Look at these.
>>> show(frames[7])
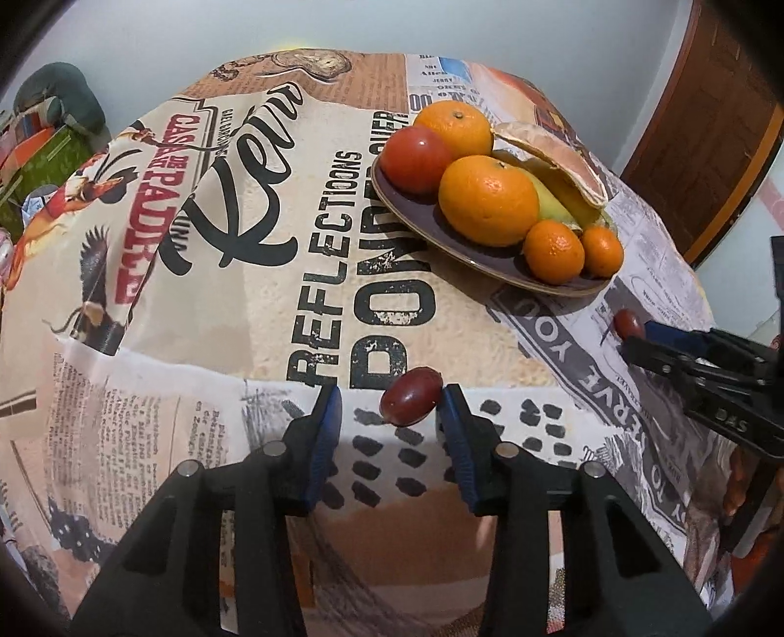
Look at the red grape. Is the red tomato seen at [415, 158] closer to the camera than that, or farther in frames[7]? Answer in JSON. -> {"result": "farther"}
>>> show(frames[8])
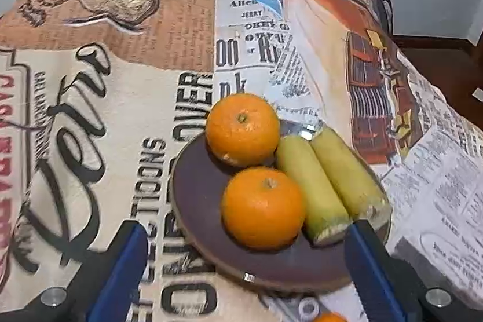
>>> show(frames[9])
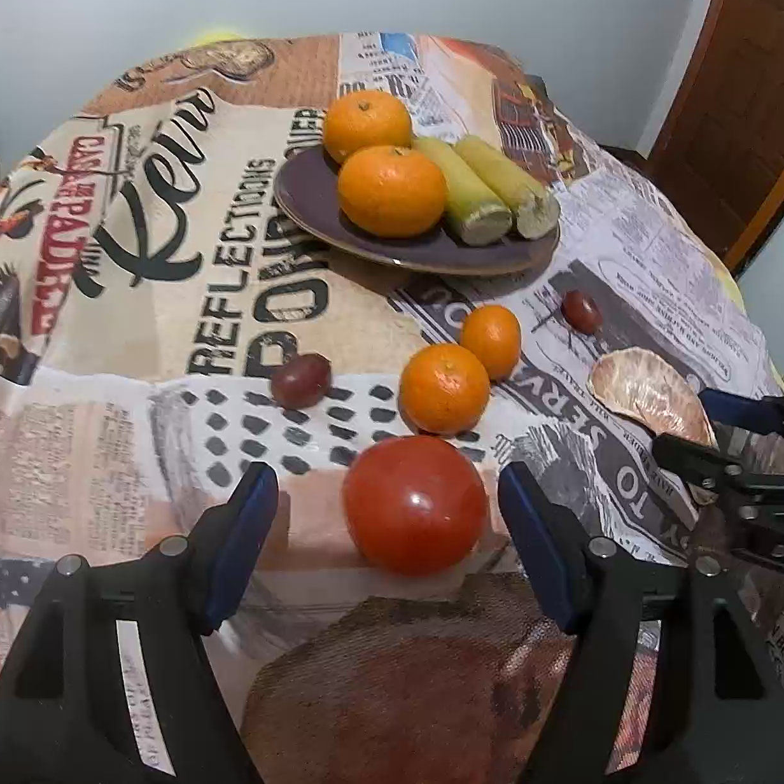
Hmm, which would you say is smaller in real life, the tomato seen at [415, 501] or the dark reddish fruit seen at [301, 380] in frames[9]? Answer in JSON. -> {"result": "dark reddish fruit"}
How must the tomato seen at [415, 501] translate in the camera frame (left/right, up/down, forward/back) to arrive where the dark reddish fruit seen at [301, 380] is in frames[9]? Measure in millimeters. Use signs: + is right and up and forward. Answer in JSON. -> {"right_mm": -44, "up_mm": 33, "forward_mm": 51}
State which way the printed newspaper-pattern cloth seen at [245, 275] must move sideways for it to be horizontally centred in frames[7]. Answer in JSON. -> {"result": "right"}
